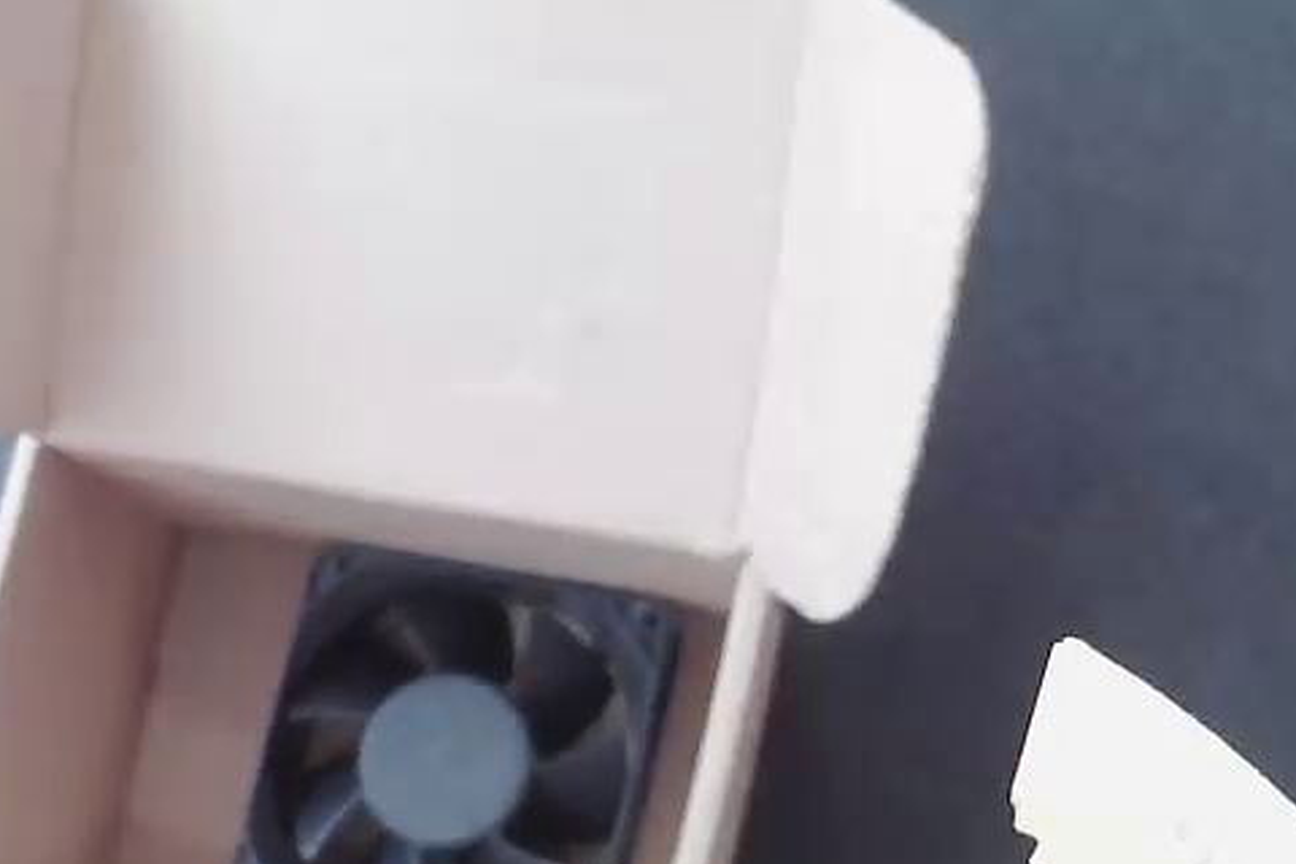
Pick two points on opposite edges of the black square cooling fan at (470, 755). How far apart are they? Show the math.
True span ≈ 9.4 cm
Opposite edges: (276, 707), (643, 799)
Span in pixels = √((643 − 276)² + (799 − 707)²) = 378 px
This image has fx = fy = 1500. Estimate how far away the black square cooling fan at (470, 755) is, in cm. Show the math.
Distance = focal length × true span ÷ span in pixels = 1500 × 9.4 ÷ 378 = 37.3 cm
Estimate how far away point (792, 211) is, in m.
0.272
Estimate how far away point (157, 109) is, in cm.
31.5
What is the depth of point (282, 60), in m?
0.304
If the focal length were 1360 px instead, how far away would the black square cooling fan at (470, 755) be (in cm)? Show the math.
Distance = focal length × true span ÷ span in pixels = 1360 × 9.4 ÷ 378 = 33.8 cm
